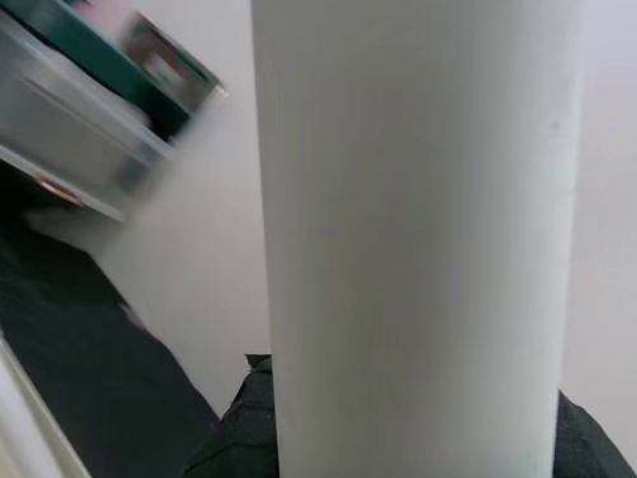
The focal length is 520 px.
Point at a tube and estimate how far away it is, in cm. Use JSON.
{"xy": [415, 305], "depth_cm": 5.4}
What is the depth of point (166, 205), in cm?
85.3
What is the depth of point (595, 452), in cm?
6.8
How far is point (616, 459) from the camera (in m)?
0.068
